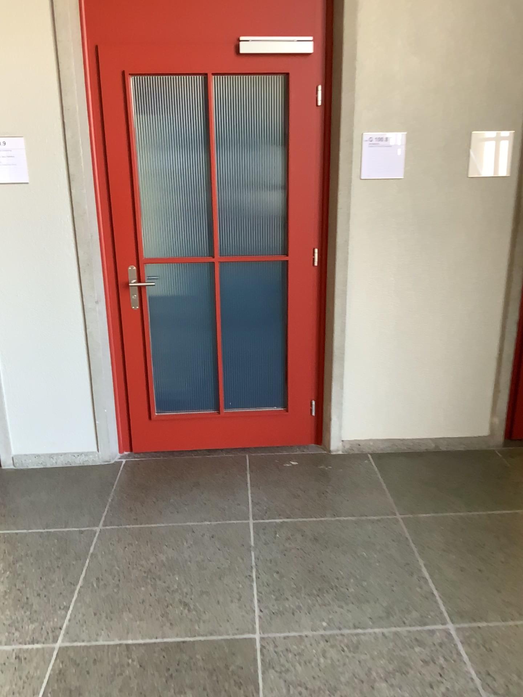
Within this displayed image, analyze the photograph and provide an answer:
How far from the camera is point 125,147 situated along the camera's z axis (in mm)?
2875

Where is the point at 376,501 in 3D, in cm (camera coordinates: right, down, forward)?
(56, 78, 281)

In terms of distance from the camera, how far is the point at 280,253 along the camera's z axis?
3.06 metres

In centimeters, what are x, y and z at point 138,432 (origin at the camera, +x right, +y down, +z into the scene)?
(-68, 52, 326)

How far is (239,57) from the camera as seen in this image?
8.99 ft

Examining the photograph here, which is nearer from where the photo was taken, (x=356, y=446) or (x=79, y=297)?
(x=79, y=297)

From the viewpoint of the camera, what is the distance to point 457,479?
2.99 meters

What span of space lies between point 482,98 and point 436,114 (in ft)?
0.78

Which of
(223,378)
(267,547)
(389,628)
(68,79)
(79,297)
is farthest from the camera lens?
(223,378)

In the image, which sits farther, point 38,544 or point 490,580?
point 38,544

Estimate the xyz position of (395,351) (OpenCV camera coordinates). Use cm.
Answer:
(74, 6, 317)

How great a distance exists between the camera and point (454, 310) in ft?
10.2

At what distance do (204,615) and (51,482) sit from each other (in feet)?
4.27

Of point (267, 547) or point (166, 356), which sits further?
point (166, 356)

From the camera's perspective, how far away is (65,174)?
9.12 feet

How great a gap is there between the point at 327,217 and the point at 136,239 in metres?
0.99

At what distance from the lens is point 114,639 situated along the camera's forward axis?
200cm

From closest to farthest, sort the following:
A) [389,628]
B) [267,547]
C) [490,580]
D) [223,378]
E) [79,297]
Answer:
1. [389,628]
2. [490,580]
3. [267,547]
4. [79,297]
5. [223,378]

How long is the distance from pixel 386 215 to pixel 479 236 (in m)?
0.51

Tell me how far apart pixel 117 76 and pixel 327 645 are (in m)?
2.59

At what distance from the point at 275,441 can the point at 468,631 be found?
1546 mm

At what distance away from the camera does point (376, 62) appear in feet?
8.97

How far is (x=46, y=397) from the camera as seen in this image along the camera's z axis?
10.2ft
